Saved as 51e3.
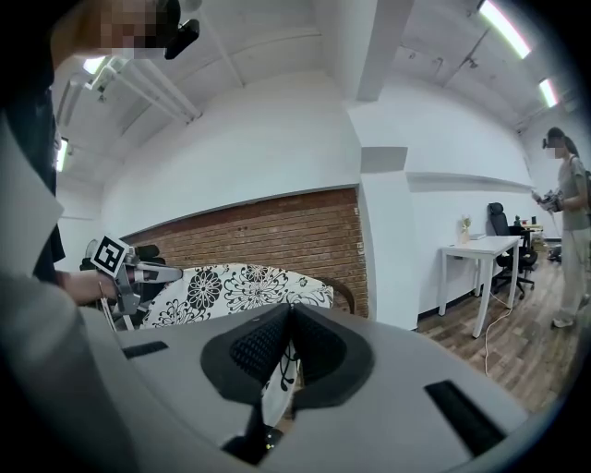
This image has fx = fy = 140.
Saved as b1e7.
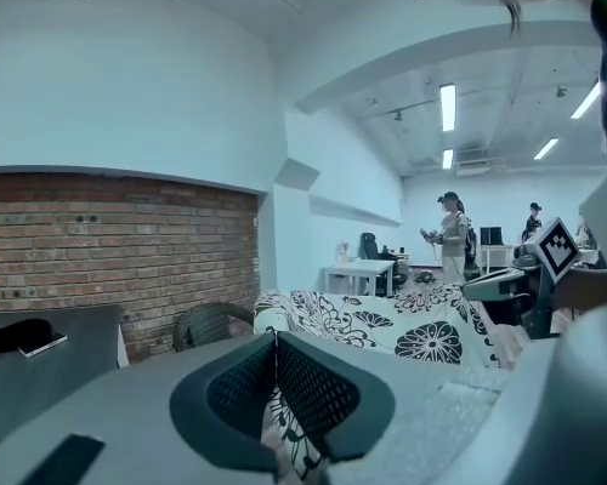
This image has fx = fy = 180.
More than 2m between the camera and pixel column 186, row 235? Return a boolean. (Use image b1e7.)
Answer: false
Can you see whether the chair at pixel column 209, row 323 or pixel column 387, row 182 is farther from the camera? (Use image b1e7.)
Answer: pixel column 387, row 182
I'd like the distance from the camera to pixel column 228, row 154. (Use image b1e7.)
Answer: approx. 1.05m
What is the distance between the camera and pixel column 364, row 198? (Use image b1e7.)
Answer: approx. 2.78m
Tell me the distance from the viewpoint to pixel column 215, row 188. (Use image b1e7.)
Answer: approx. 1.12m
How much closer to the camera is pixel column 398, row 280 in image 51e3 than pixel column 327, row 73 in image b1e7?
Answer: 0.14m
